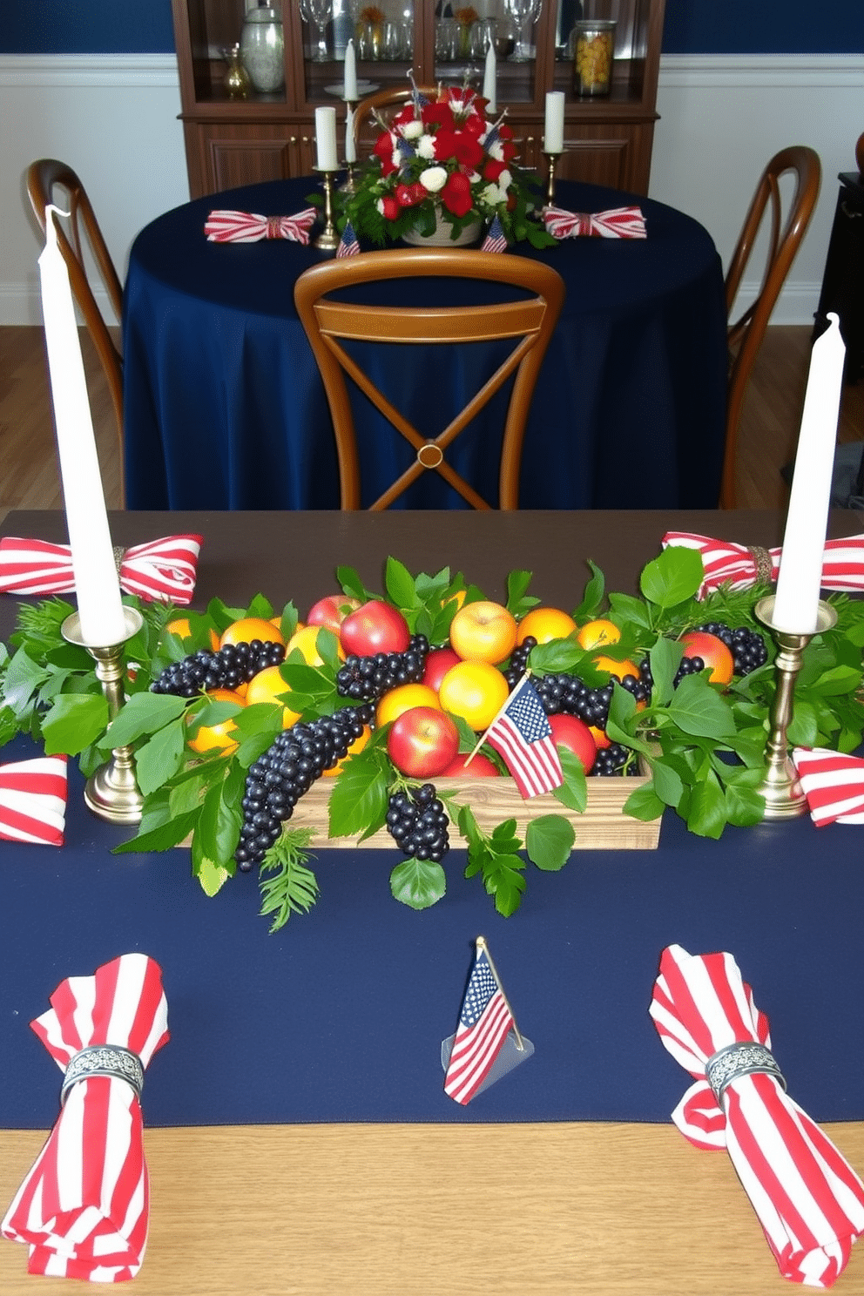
**Check the length of the striped bow napkin at (258, 226).**
Around 0.6 ft

**How far is the striped bow napkin at (258, 226) from where the picture was taken?**
Around 9.3 ft

**how far the rustic wood planter box at (500, 809) from the silver napkin ring at (104, 1067)**
Around 1.1 ft

**Which sits closer to the camera, the rustic wood planter box or the silver napkin ring at (104, 1067), in this frame?**
The silver napkin ring

